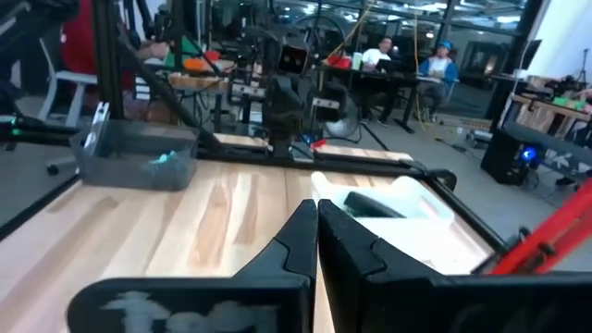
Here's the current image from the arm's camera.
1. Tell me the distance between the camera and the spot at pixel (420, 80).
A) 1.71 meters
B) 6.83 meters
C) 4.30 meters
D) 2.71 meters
C
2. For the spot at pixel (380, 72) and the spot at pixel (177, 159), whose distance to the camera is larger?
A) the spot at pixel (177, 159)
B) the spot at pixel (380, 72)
B
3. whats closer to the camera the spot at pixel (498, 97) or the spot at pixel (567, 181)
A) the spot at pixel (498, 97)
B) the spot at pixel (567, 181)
B
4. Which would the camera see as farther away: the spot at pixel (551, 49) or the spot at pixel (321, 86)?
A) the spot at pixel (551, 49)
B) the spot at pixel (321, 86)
A
